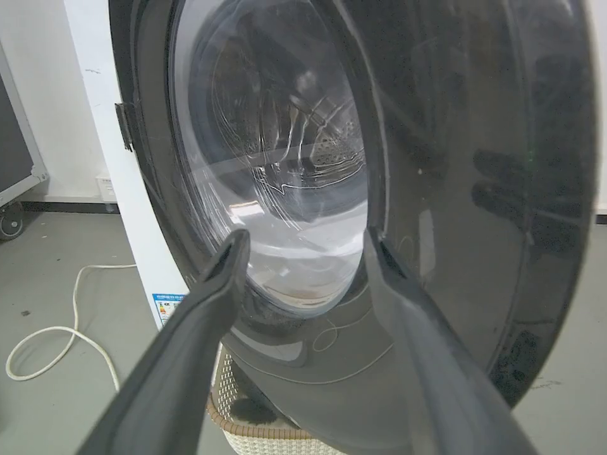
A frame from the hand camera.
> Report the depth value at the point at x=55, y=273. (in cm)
It's roughly 87 centimetres from the lens.
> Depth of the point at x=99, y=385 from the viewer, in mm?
It's roughly 596 millimetres from the lens.
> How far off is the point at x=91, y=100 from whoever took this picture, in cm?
The camera is 41 centimetres from the point at x=91, y=100.
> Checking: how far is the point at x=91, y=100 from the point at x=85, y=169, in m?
Somewhere around 0.82 metres.
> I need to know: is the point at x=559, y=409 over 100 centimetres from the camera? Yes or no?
No
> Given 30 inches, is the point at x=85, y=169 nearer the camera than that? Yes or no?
No
